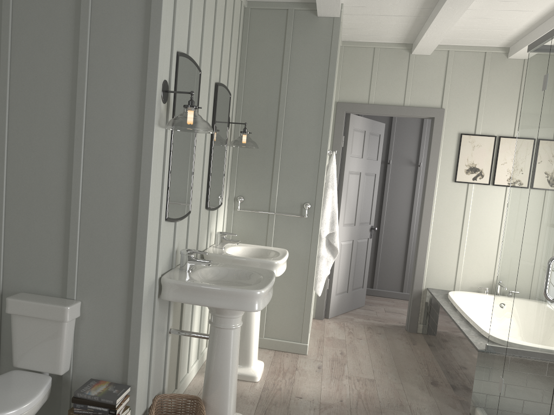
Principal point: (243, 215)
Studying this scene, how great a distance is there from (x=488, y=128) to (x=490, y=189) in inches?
22.7

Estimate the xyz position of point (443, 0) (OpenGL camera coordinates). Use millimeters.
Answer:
(1358, 1459, -3246)

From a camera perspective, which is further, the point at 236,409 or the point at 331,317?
the point at 331,317

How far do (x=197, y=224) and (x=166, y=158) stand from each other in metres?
0.81

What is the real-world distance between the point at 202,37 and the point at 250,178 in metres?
1.39

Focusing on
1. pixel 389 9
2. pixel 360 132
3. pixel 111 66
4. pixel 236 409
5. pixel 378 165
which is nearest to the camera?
pixel 111 66

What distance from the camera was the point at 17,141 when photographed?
230cm

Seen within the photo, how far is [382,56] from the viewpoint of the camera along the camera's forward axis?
4.59 meters

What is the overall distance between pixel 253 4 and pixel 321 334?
9.62ft

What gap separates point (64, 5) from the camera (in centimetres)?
220

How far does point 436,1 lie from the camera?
3.43 meters

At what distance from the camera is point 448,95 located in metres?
4.51

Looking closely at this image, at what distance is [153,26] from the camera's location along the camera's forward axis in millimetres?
2116

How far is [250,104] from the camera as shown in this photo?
3.84 meters

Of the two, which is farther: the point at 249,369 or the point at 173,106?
the point at 249,369

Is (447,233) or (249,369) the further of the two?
(447,233)

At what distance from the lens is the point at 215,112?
10.3 ft

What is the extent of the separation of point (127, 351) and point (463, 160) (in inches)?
144

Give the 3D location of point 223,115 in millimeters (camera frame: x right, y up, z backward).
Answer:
(-143, 703, -3370)

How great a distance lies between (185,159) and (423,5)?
225 cm

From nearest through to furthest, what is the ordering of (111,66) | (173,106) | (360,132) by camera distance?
1. (111,66)
2. (173,106)
3. (360,132)

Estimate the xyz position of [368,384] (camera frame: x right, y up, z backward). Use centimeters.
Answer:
(90, -123, -346)

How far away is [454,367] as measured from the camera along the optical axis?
11.6ft
